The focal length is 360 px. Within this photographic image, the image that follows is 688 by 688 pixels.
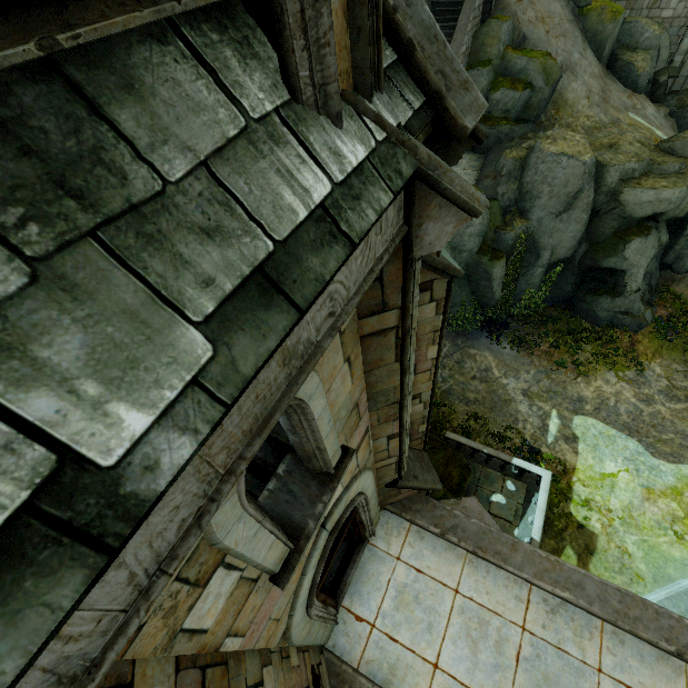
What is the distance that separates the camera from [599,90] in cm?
1835

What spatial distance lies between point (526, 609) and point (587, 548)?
737 centimetres

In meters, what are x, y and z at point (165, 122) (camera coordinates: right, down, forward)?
(-0.65, -0.81, 1.30)

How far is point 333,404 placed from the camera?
3498 millimetres

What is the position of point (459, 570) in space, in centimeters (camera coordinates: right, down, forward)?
(247, 484, 756)

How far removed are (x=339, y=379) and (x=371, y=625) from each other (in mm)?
6521

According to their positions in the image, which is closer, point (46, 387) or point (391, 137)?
point (46, 387)

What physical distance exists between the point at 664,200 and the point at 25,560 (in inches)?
805

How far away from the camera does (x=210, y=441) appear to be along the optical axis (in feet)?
4.76

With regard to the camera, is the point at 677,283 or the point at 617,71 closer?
the point at 677,283

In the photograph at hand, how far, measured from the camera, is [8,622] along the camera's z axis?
876 millimetres

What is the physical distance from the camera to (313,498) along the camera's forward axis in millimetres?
3775

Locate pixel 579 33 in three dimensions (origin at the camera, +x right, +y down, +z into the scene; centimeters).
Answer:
(1226, -1611, 1832)

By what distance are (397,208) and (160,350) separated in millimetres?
1942

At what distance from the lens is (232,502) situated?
7.46 ft

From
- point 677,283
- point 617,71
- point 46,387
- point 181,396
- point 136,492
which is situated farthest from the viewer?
point 617,71

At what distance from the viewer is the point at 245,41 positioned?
1584 millimetres

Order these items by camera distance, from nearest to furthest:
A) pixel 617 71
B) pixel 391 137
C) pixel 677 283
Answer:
1. pixel 391 137
2. pixel 677 283
3. pixel 617 71

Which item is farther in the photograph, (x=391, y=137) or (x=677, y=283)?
(x=677, y=283)

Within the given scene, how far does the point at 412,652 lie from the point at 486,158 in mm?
20381

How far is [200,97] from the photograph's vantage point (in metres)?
1.40

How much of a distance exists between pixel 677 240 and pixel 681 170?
3.63m

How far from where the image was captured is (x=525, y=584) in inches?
287
